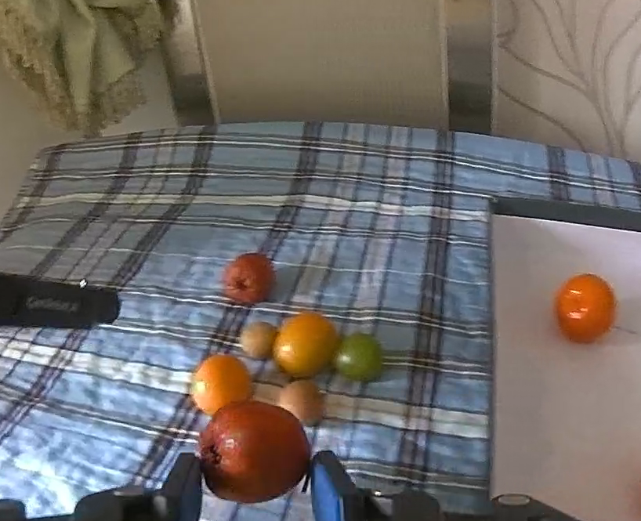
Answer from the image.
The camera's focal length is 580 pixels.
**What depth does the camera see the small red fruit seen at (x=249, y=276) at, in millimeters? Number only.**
379

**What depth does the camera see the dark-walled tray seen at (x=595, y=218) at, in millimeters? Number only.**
393

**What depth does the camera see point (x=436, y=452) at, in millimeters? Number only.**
275

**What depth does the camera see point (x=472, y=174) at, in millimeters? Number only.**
510

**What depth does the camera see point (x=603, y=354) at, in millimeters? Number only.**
316

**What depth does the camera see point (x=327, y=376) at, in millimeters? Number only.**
326

